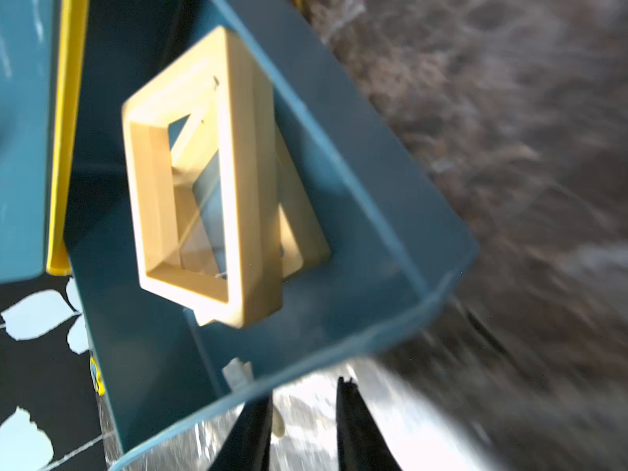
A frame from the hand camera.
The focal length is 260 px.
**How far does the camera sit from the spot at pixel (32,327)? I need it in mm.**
443

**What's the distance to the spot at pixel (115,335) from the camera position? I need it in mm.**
152

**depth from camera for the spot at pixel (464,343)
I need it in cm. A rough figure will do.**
9

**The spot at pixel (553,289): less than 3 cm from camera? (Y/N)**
N

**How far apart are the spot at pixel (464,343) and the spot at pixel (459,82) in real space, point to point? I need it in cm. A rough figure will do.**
8

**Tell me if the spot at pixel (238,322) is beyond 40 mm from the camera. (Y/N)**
Y

